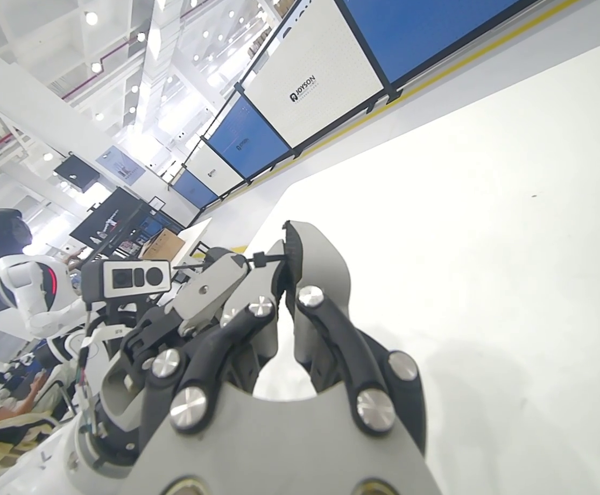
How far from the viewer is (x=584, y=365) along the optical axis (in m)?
0.146

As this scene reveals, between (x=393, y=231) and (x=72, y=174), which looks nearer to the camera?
(x=393, y=231)

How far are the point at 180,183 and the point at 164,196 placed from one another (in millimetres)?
390

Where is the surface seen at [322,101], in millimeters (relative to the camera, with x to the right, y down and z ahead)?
(231, -1492, 2362)

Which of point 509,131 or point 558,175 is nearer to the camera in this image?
point 558,175

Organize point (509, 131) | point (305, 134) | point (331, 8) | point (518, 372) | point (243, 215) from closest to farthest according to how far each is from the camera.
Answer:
point (518, 372), point (509, 131), point (331, 8), point (305, 134), point (243, 215)

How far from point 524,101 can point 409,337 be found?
13.08 inches

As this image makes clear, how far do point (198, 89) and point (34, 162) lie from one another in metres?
2.931

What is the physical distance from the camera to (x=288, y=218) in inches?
23.34

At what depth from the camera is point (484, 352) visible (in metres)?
0.184

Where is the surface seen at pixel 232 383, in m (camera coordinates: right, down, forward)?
(-0.021, 0.042, 0.076)

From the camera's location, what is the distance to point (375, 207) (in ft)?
1.235

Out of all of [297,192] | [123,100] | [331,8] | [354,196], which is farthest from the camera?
[123,100]

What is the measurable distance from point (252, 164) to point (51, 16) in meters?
2.872

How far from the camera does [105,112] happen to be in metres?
4.385

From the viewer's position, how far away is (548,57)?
1.193 m

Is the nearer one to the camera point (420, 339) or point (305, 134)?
point (420, 339)

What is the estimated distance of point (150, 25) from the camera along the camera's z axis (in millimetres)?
3751

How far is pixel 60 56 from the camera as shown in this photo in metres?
3.333

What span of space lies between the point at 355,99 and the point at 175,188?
12.894ft

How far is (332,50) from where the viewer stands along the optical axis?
77.49 inches

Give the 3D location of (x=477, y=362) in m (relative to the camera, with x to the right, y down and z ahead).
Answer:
(0.135, 0.087, 0.184)

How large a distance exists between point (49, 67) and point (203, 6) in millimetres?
2625
